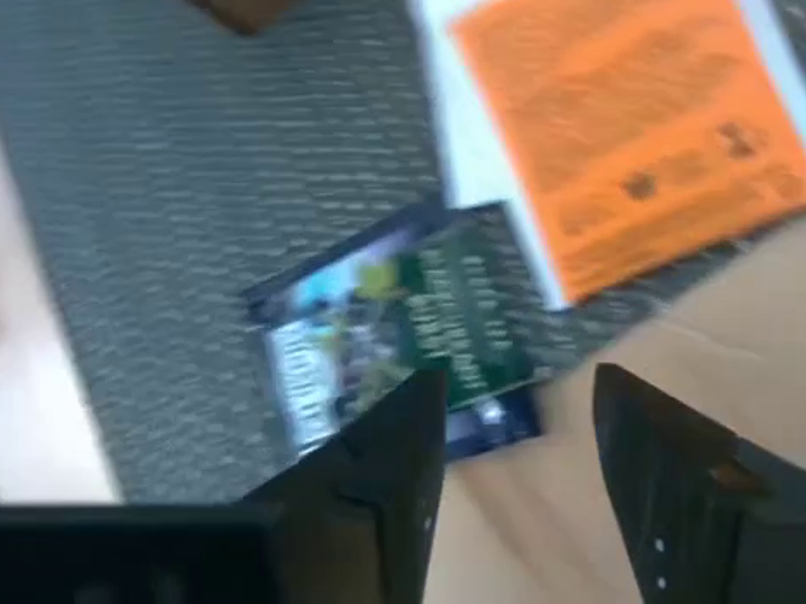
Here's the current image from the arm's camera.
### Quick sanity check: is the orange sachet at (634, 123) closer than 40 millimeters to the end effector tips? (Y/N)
N.

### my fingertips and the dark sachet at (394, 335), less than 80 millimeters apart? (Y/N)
Y.

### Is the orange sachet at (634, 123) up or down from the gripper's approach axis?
Up.

